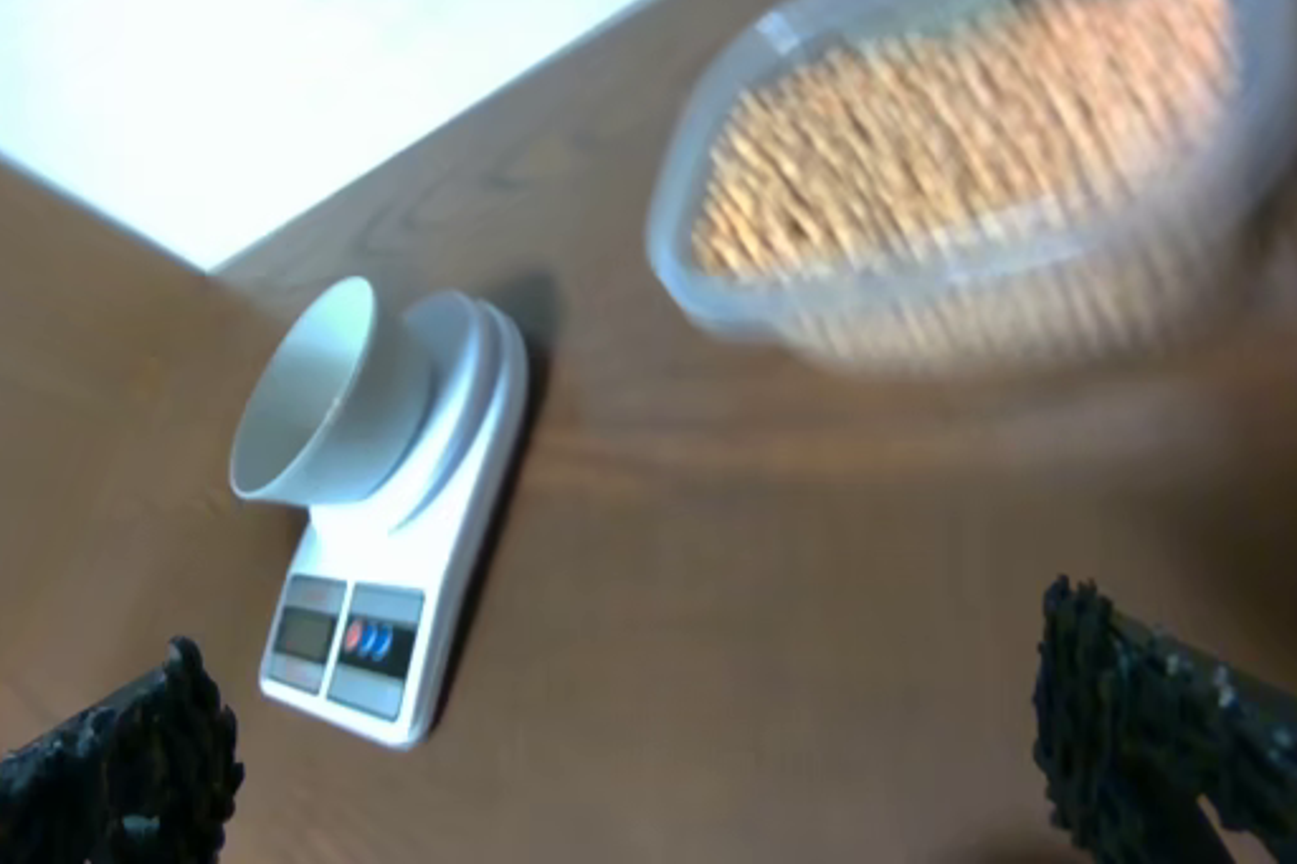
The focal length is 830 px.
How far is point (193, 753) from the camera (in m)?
0.092
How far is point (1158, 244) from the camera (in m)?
0.166
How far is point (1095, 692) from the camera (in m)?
0.080
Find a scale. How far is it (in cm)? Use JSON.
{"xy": [371, 601], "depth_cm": 38.4}
